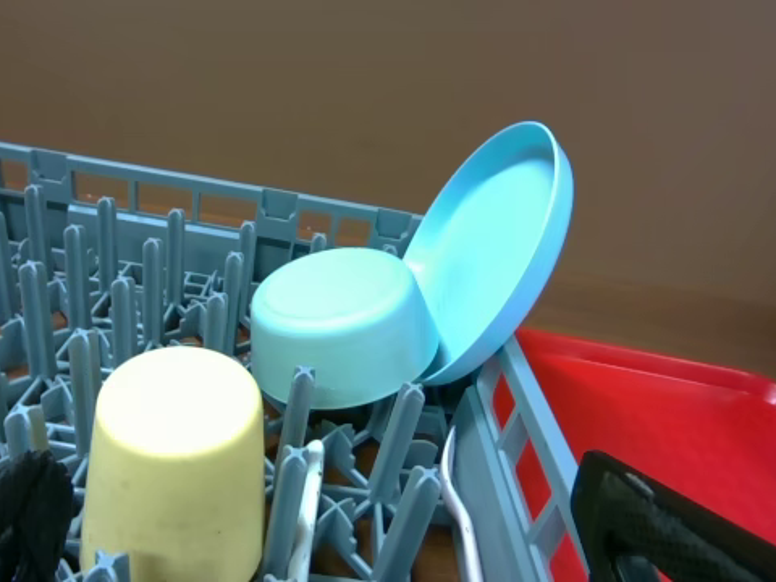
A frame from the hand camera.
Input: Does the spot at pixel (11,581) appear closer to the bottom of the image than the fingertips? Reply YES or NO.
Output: YES.
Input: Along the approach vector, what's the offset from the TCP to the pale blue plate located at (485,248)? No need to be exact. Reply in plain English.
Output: Close to 26 cm.
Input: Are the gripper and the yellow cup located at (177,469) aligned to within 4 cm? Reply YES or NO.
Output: NO.
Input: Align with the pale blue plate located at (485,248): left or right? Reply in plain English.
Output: Easy: right.
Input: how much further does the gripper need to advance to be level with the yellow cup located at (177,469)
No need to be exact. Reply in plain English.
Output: Still 5 cm.
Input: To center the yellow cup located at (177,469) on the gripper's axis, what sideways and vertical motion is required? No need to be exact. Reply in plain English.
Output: Move 4 cm left and 5 cm down.
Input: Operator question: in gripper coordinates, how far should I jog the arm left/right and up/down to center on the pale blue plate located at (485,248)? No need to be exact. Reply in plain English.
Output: Go 11 cm right and 6 cm down.
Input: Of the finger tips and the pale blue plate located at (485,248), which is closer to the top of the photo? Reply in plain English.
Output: The pale blue plate located at (485,248) is closer to the top edge than the finger tips.
